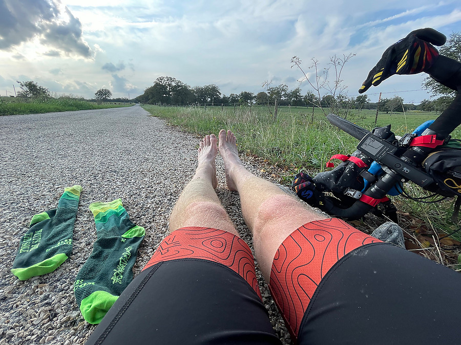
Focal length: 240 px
The real width of the green compression sock at 107,260 is roughly 8.6 cm.
Of the black and yellow glove at 406,56 and the green compression sock at 107,260, the shallower in depth is the black and yellow glove.
Between the green compression sock at 107,260 and the black and yellow glove at 406,56, the distance is 65.6 cm.
